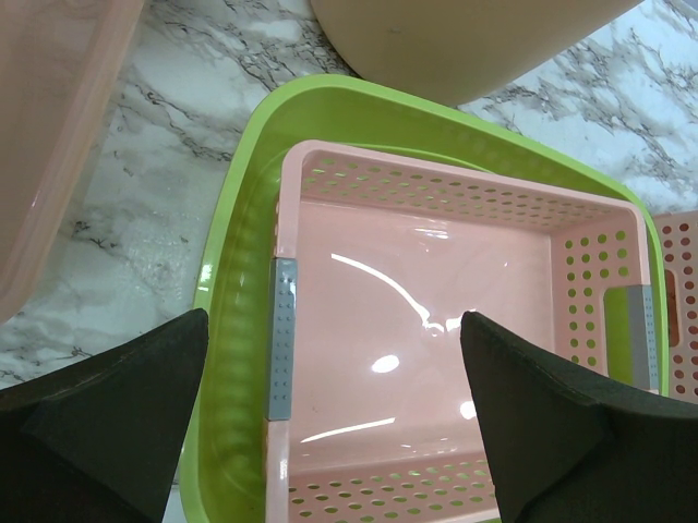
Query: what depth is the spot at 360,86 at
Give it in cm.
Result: 24.9
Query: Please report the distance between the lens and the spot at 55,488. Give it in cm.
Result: 7.3
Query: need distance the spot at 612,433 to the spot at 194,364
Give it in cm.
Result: 11.6
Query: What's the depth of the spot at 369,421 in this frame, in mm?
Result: 314
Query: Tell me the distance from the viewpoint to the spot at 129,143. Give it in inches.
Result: 10.7
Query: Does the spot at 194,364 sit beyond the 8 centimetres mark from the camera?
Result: yes
